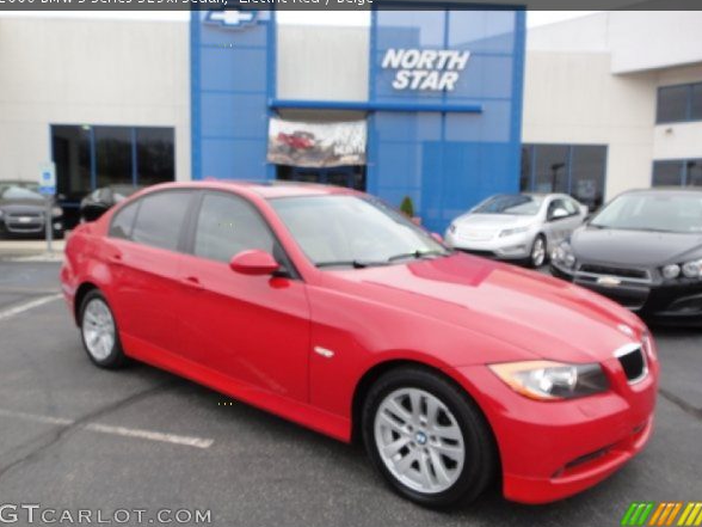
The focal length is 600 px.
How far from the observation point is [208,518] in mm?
2798

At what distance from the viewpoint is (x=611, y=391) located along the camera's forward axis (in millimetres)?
2721

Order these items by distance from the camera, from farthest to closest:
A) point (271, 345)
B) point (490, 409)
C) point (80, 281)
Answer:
point (80, 281)
point (271, 345)
point (490, 409)

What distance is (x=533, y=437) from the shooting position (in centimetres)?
250

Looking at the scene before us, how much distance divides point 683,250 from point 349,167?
554 inches

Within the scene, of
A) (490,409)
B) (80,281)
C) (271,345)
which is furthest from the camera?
(80,281)

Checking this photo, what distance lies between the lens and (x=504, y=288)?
3389 millimetres

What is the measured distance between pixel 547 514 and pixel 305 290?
1.65m

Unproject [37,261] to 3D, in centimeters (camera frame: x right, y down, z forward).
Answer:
(-616, -5, 1186)

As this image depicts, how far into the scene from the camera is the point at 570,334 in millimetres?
2844

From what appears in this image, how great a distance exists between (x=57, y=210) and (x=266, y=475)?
47.8ft

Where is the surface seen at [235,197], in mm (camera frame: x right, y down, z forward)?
(-755, -431, 3936)

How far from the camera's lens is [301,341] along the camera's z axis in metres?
3.22

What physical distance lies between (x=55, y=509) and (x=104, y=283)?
2.14 meters

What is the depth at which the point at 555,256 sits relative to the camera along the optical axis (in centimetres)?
689

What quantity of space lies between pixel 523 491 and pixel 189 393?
2653mm

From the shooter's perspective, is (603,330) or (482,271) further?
(482,271)

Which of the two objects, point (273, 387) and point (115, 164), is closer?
point (273, 387)

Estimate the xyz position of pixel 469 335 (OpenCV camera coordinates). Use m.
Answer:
(0.54, 0.33, 2.72)

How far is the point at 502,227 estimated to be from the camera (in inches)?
433

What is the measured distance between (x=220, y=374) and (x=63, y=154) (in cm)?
1837

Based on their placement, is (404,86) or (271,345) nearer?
(271,345)

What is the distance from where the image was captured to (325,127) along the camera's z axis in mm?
17696
